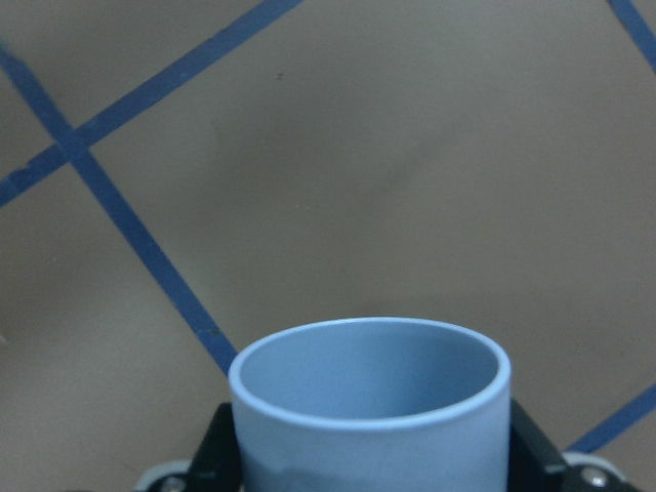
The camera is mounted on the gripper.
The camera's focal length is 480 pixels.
Query: Along the viewing direction, how far away is pixel (215, 248) (meters)? Leave out the unit.
Result: 0.207
Query: I'd like the distance from the camera to pixel (609, 248). Use meters. Leave out the unit.
Result: 0.218
Query: Next, the distance between pixel (609, 248) and pixel (367, 36). Use meters. Leave out the unit.
Result: 0.146
